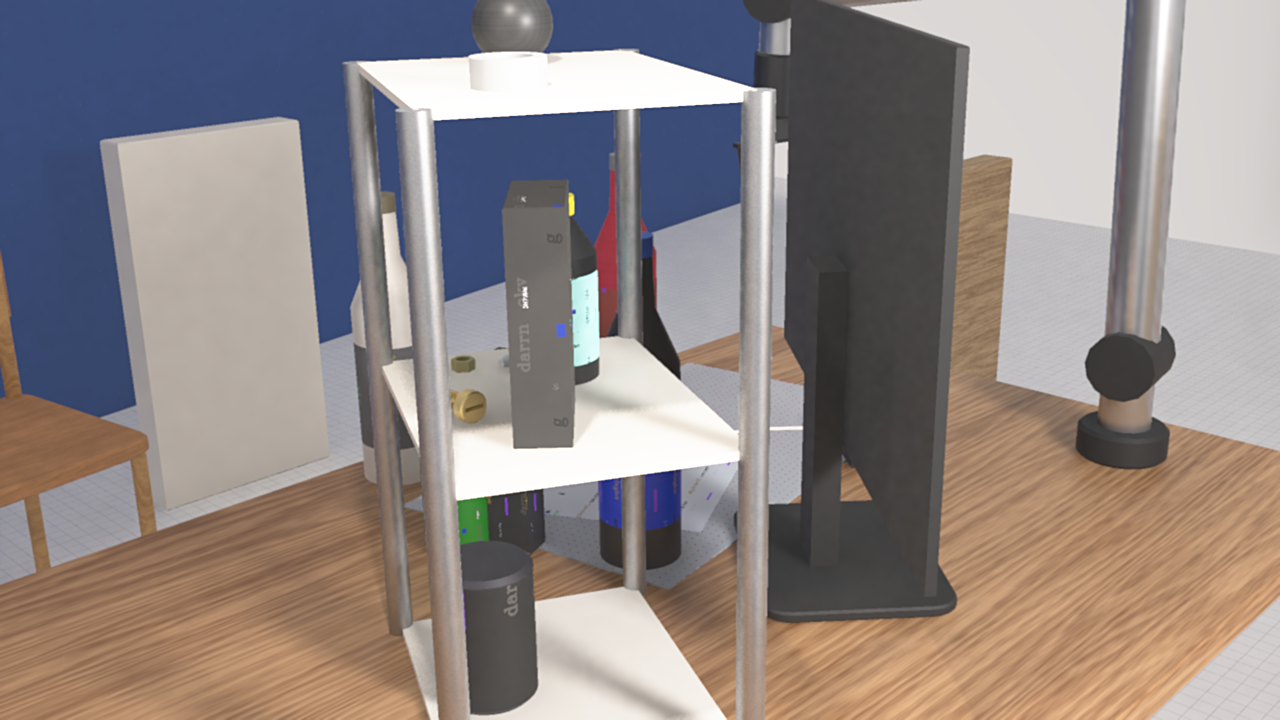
The distance from the camera to pixel <706, 211> is 615.1 cm.
The distance from the camera to the can at <499, 626> is 97.3 cm.
The distance from the camera to the nut at <463, 364> is 102.7 cm.
The distance from the camera to pixel <971, 293> is 327.6 cm.
The distance from the camera to pixel <765, 490> is 87.7 cm.
The distance from the camera to the monitor at <869, 312> is 105.5 cm.
